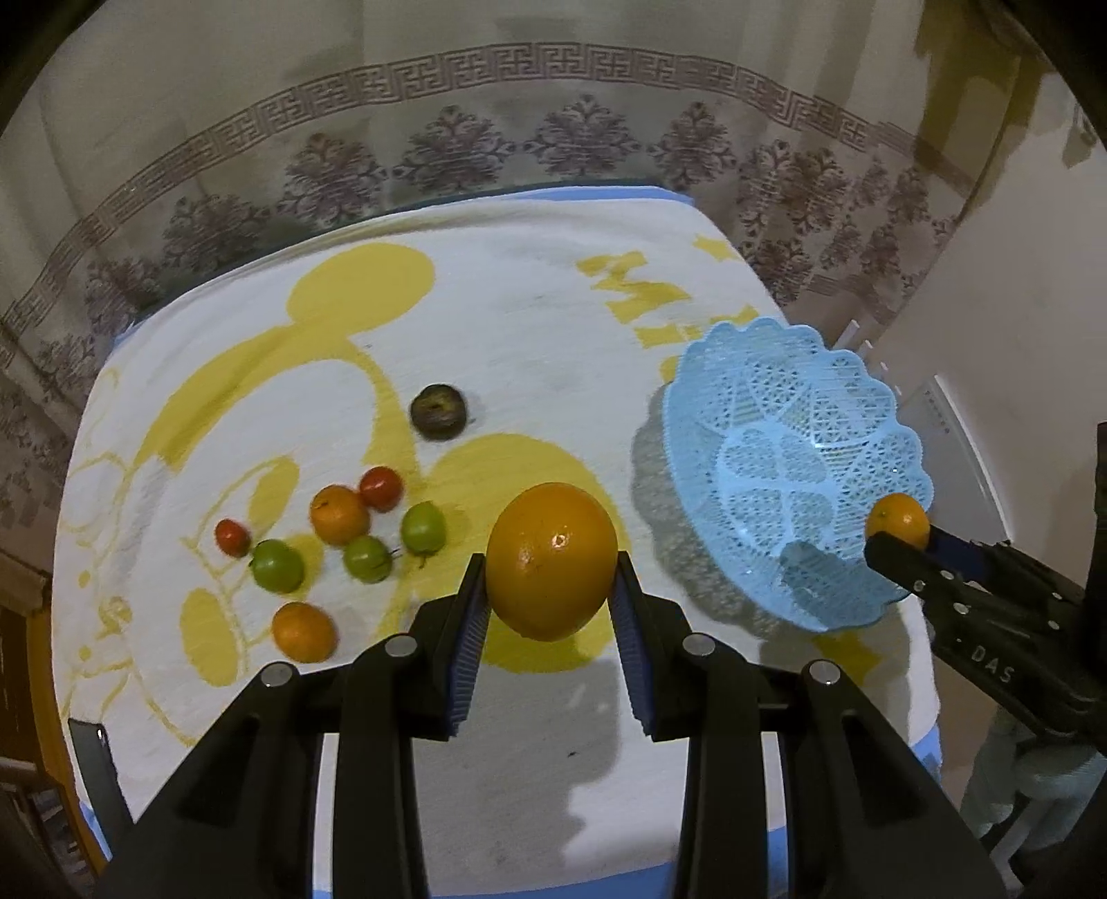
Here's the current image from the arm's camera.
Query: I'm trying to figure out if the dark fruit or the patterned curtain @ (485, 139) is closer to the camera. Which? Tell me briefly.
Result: Should be the dark fruit.
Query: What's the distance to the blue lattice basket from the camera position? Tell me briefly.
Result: 11 inches from the camera.
